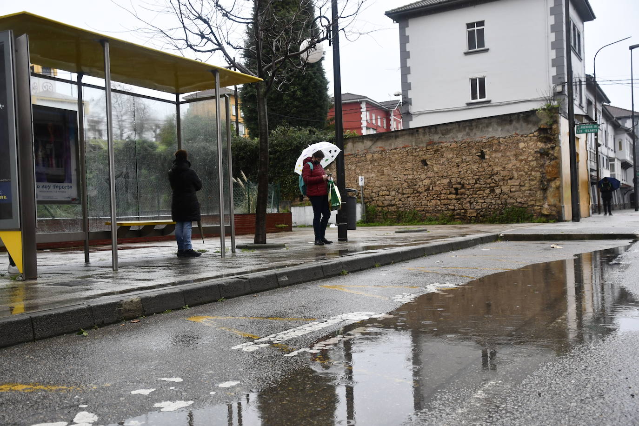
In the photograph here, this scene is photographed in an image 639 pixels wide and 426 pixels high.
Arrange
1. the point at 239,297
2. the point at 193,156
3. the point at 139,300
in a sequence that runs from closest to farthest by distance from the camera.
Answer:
the point at 139,300 < the point at 239,297 < the point at 193,156

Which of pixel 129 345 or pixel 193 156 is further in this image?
pixel 193 156

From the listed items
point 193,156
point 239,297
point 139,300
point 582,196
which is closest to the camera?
point 139,300

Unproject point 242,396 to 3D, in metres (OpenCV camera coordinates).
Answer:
(-0.39, 0.94, 3.05)

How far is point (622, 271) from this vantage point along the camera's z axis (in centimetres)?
759

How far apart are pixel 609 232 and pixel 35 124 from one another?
473 inches

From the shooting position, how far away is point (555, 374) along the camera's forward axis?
325 cm

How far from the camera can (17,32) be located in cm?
717

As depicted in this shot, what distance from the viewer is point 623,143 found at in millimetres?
64500

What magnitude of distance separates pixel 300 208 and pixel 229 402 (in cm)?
2215

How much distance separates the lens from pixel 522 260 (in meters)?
9.28

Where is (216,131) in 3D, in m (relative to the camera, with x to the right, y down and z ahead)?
(-1.86, -1.47, 10.80)

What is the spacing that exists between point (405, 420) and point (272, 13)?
11.5 metres

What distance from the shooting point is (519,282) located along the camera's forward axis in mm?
6836

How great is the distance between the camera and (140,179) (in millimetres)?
11109

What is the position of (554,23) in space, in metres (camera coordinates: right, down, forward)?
(11.34, -9.14, 28.88)

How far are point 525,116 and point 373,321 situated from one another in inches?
736

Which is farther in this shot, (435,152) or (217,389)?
(435,152)

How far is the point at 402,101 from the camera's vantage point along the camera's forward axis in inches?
1299

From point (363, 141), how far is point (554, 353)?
2194 cm

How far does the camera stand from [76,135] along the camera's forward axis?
9.20m

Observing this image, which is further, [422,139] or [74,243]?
[422,139]

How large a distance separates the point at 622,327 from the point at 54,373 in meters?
3.89
